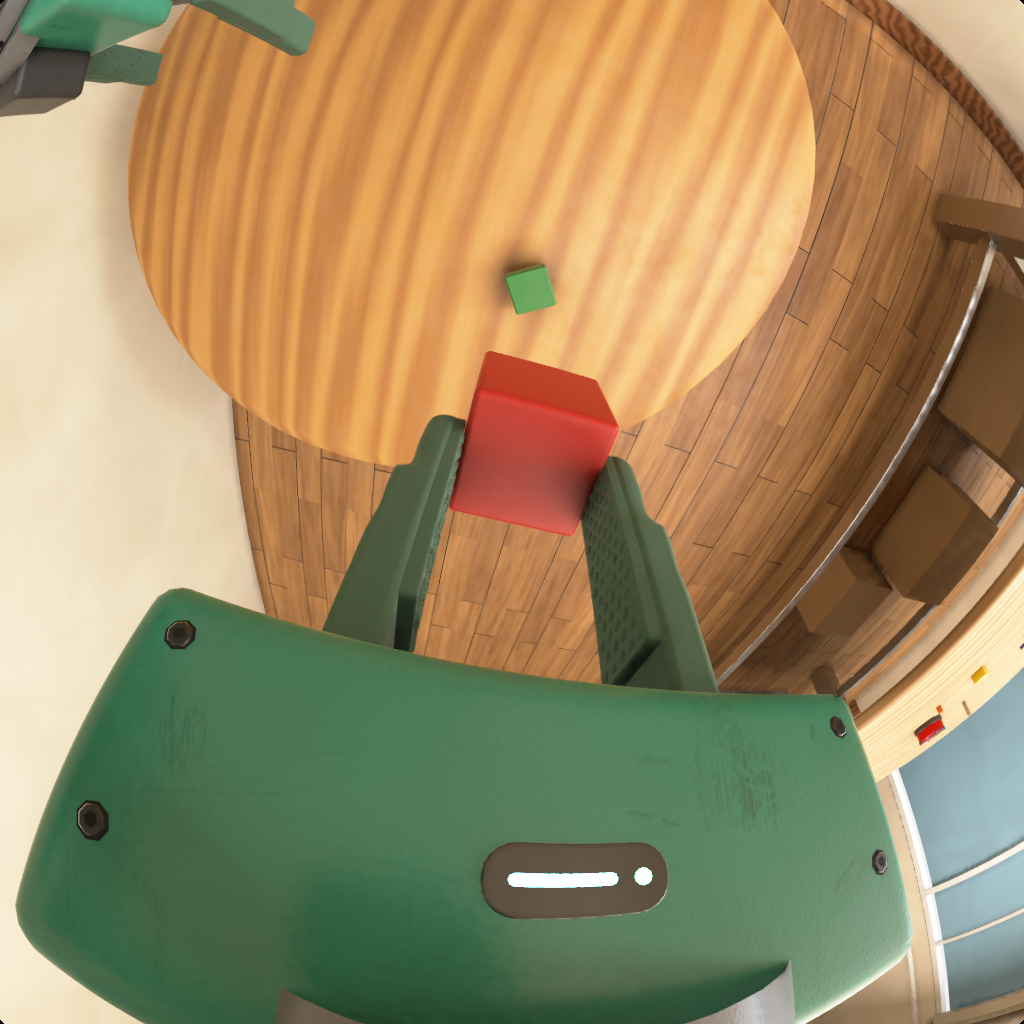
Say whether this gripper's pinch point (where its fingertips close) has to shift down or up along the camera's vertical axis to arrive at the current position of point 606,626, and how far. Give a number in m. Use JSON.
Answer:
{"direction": "down", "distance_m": 0.048}

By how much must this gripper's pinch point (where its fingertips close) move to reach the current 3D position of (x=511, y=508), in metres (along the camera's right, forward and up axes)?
(-0.005, -0.011, -0.020)

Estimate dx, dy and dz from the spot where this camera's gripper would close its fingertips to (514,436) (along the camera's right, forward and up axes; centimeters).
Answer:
(-0.4, -2.5, 0.0)

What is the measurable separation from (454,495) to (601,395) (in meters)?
0.057

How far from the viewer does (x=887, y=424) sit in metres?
1.081

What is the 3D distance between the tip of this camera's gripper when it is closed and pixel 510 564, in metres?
1.367

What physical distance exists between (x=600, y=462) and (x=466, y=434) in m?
0.039

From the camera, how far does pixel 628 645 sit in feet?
0.268

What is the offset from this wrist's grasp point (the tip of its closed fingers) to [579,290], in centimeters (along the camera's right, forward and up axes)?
(6.8, 27.7, 21.7)

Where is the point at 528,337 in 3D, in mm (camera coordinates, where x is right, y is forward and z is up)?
(18, 457, 194)

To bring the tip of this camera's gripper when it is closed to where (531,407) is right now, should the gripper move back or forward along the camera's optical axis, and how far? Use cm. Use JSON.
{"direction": "back", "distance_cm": 3.0}

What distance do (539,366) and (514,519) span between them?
0.053 metres

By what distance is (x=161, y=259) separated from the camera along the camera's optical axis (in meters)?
0.373

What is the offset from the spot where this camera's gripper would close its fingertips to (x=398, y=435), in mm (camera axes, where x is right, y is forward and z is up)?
(-150, 391, 76)

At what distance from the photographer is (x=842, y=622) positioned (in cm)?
136.2

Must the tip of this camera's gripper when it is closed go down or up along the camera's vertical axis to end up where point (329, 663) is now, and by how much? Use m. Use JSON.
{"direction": "down", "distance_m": 0.038}

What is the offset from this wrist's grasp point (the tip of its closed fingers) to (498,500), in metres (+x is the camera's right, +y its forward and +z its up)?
(-0.009, -0.012, -0.018)

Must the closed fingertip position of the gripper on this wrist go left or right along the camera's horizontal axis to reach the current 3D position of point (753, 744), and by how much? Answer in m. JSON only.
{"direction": "right", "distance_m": 0.028}

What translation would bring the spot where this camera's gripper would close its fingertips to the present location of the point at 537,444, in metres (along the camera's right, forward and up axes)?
(0.002, -0.024, -0.002)

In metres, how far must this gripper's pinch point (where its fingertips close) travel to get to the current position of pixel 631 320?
0.373
